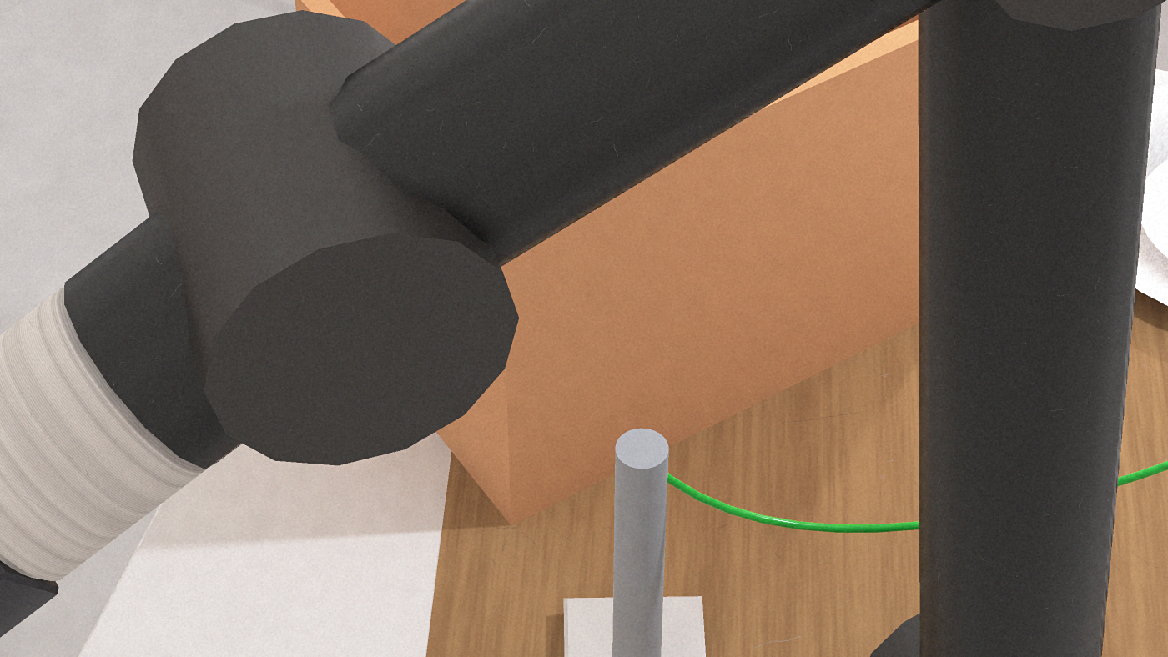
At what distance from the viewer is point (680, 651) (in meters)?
1.260

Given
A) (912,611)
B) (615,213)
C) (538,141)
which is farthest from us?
(912,611)

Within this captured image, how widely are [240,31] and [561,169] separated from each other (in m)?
0.115

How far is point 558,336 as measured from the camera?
4.110 ft

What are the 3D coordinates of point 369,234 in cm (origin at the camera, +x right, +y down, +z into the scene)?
(-6.0, -2.6, 71.0)

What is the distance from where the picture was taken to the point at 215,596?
130.3 centimetres

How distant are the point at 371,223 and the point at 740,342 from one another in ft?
2.130

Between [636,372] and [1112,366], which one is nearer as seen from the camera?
[1112,366]

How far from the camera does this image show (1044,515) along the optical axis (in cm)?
90.5

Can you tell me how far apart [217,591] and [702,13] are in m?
0.676

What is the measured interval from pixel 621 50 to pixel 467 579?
63.7cm

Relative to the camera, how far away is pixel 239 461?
4.479 feet

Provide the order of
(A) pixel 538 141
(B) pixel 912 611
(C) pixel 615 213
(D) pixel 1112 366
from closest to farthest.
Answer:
(A) pixel 538 141 → (D) pixel 1112 366 → (C) pixel 615 213 → (B) pixel 912 611

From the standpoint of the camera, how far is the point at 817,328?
4.526ft

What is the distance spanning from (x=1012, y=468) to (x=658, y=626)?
0.354 meters

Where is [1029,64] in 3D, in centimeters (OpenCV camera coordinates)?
(13.0, -7.7, 74.3)

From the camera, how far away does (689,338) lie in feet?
4.321

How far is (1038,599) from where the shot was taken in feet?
3.094

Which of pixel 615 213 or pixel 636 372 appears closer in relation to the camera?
pixel 615 213

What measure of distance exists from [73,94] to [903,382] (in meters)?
1.370

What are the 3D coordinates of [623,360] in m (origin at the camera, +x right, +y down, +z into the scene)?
(0.020, 0.016, 1.297)

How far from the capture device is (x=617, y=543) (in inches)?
45.76
